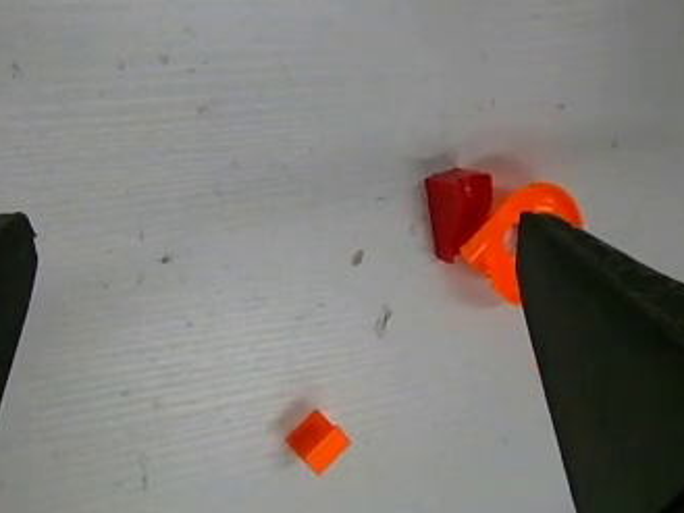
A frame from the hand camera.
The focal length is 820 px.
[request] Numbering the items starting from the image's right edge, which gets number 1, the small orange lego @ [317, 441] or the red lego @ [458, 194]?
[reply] the red lego
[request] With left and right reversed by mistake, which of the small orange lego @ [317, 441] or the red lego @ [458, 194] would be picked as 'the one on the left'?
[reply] the red lego
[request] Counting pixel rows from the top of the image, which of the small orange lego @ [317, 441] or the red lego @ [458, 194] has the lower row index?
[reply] the red lego
